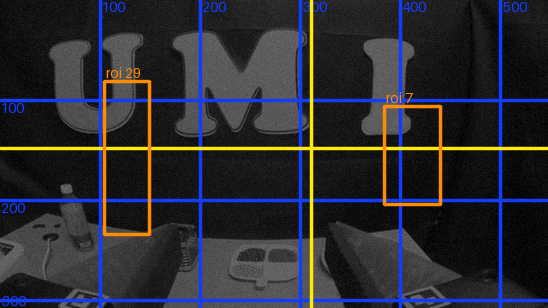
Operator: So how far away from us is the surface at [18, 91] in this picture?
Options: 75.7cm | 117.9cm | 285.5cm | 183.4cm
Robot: 75.7cm
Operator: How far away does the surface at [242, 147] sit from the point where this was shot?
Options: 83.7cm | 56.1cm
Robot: 83.7cm
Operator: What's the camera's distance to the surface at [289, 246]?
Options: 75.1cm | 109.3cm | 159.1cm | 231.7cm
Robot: 75.1cm
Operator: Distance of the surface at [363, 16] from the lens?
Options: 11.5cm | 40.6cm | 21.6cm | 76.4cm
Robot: 76.4cm
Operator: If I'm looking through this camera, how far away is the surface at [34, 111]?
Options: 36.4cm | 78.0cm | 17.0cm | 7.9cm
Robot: 78.0cm
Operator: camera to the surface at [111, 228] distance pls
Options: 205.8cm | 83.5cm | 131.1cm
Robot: 83.5cm
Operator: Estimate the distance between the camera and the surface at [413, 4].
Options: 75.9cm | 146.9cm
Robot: 75.9cm
